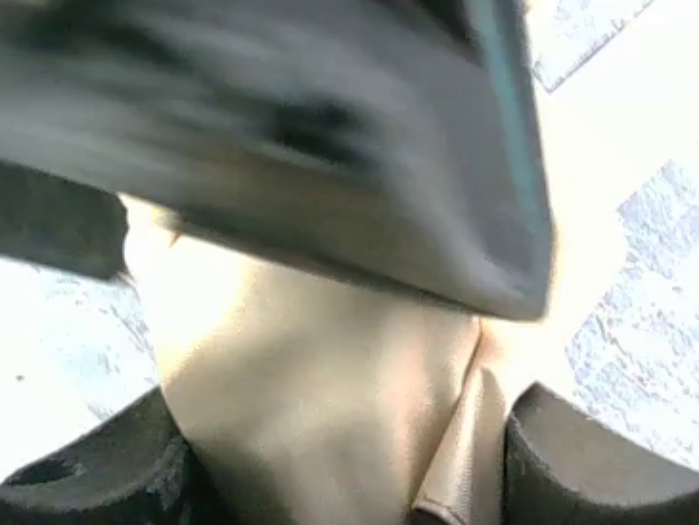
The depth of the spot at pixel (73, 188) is 14 centimeters.
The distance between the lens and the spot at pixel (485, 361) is 11 centimeters.
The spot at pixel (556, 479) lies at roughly 7 centimeters from the camera.
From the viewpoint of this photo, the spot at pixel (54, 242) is 14 centimeters away.
